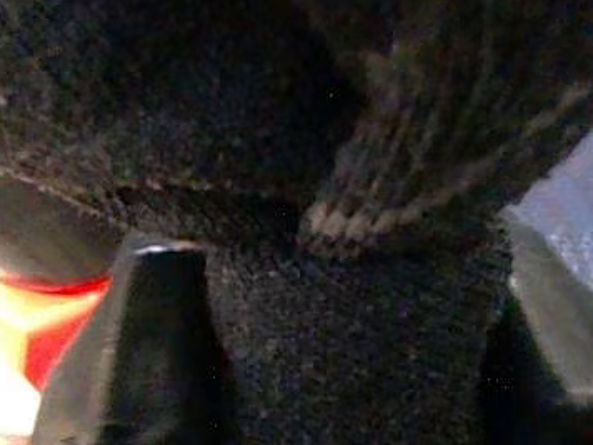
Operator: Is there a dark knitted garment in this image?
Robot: yes
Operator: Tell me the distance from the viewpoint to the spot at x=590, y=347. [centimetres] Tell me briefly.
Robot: Approximately 6.3 cm.
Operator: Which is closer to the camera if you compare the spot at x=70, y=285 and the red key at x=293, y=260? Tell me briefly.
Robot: I can't spot any red key.
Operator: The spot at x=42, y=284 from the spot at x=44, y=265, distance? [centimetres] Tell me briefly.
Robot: About 2.5 cm, straight-line.
